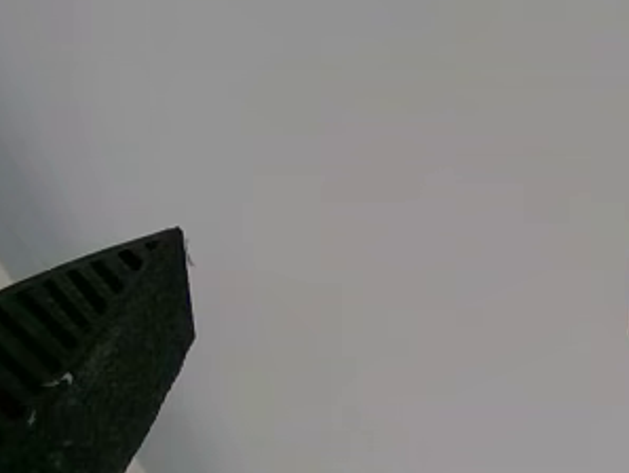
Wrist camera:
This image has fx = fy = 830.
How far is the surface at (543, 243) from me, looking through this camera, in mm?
It's about 565 mm away.
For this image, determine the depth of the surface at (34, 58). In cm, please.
Estimated at 54.6 cm.
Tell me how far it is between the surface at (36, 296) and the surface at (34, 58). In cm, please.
approx 46.9 cm
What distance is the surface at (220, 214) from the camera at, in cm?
Maybe 60.9 cm.
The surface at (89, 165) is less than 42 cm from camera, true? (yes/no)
No
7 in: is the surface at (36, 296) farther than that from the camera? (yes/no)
No
